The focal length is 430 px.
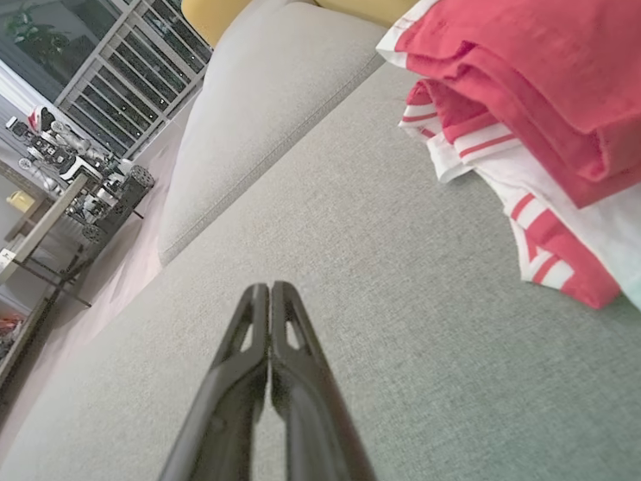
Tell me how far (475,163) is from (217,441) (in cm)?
19.9

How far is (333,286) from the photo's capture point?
254mm

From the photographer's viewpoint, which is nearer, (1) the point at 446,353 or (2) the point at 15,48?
(1) the point at 446,353

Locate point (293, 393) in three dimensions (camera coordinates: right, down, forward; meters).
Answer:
(-0.005, 0.026, 0.073)

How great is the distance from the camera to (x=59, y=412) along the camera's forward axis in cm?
44.9

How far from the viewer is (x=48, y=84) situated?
134.67 inches

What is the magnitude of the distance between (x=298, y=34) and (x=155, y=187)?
85.45 inches

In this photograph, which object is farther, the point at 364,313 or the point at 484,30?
the point at 364,313

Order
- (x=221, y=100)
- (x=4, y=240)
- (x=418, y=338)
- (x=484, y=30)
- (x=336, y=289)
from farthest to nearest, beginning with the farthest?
1. (x=4, y=240)
2. (x=221, y=100)
3. (x=336, y=289)
4. (x=418, y=338)
5. (x=484, y=30)

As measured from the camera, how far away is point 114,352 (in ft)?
1.414

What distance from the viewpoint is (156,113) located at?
11.728ft

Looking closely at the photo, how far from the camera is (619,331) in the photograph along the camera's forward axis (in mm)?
158

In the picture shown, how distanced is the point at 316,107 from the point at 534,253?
0.484m

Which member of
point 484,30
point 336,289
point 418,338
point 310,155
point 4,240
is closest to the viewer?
point 484,30

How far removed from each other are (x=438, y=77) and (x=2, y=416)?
2.649 meters

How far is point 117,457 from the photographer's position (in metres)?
0.304

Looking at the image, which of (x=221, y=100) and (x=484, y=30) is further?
(x=221, y=100)

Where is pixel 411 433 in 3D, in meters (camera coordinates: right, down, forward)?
(0.036, 0.078, 0.182)

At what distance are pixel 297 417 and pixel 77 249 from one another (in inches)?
136.74

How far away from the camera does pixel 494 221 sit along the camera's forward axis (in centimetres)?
21.0

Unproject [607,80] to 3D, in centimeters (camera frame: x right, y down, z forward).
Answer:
(8.8, -4.9, 14.0)

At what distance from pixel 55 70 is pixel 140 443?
161.11 inches

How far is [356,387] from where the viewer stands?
0.207 meters
